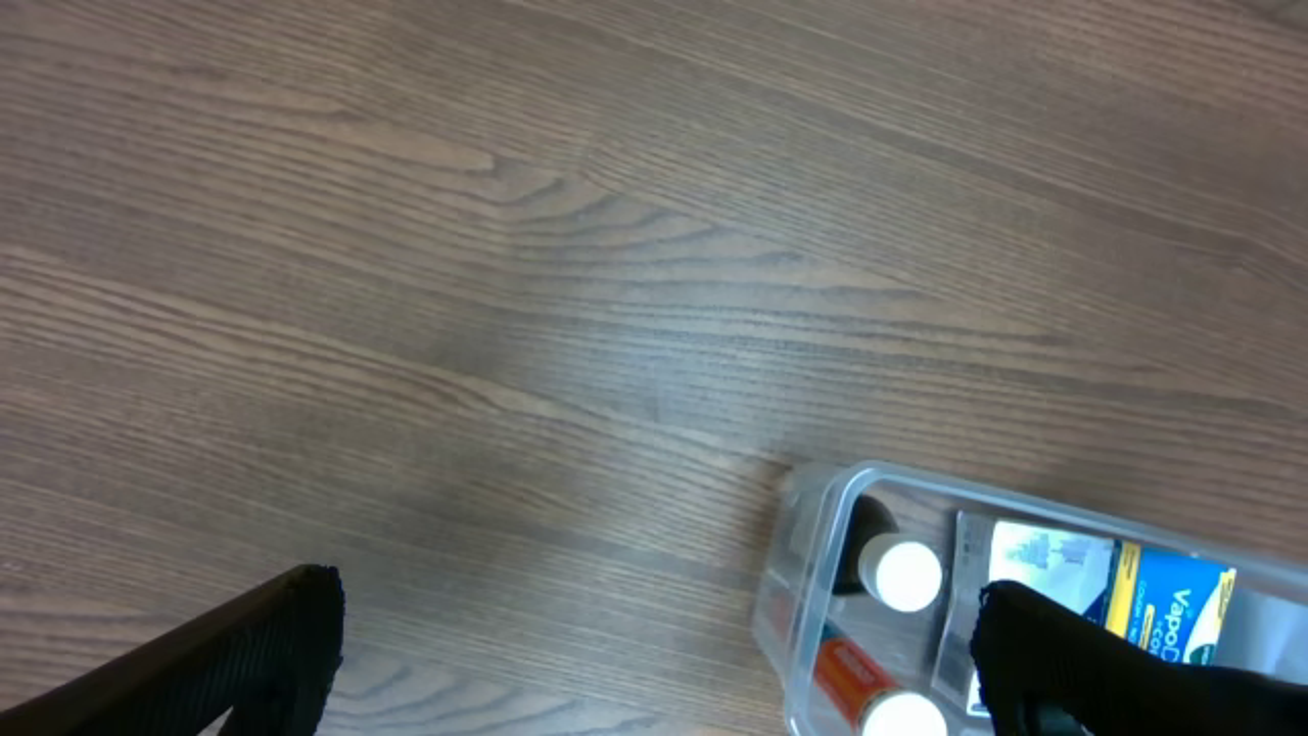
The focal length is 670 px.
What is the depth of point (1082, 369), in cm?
42.5
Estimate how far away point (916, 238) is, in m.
0.41
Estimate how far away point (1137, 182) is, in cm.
43.4
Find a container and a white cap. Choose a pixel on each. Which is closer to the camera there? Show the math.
Container: at (910, 642), depth ≈ 40.4 cm
White cap: at (902, 573), depth ≈ 28.0 cm
Depths: 28.0 < 40.4
Closer: white cap
